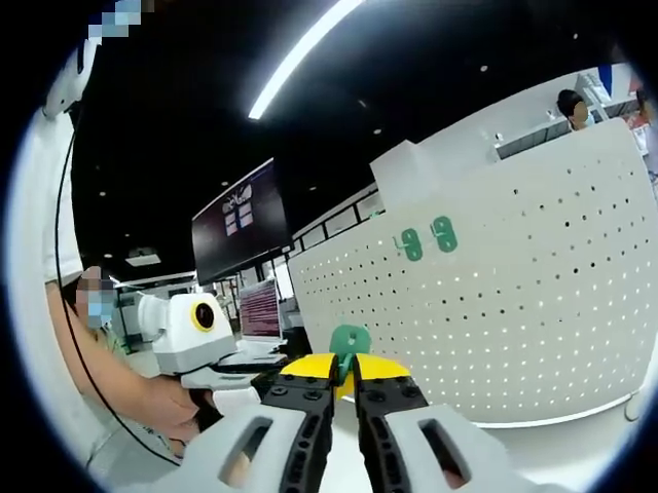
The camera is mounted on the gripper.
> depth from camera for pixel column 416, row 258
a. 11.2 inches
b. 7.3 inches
a.
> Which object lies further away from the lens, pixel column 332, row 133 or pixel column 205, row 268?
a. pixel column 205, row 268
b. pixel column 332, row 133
b.
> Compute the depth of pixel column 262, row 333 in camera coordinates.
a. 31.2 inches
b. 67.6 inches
a.
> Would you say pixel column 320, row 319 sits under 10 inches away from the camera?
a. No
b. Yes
a.
